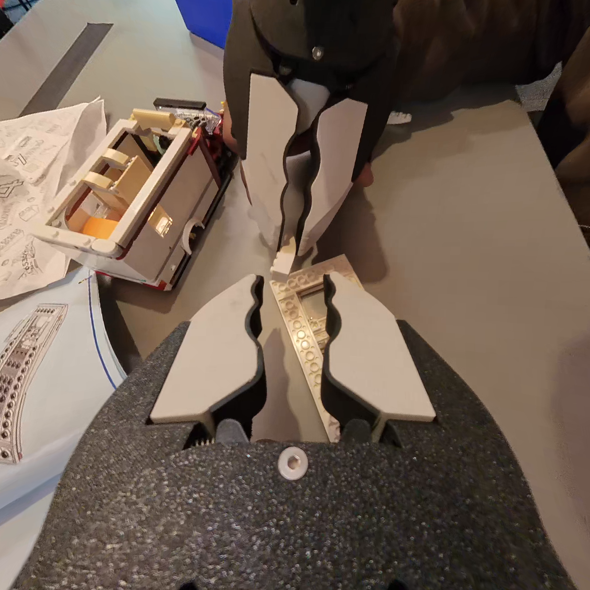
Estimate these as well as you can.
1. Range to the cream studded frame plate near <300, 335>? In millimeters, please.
179
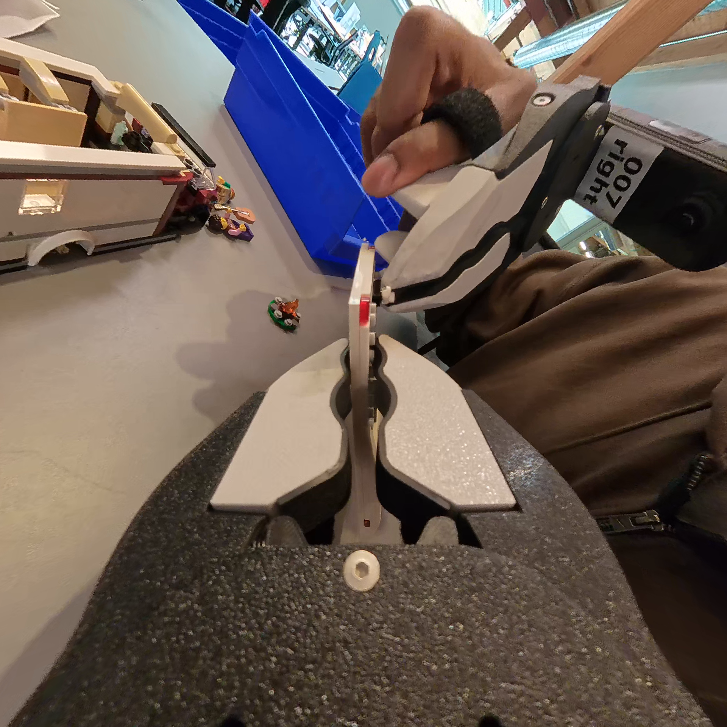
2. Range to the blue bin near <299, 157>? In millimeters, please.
361
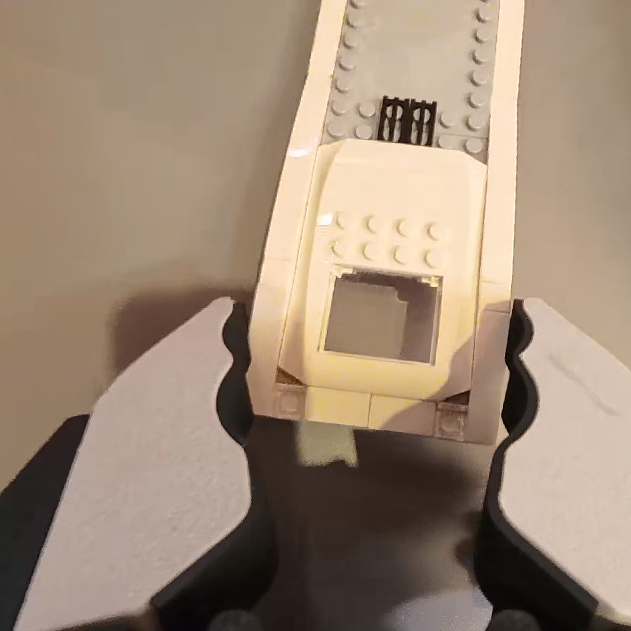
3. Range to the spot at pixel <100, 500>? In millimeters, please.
78
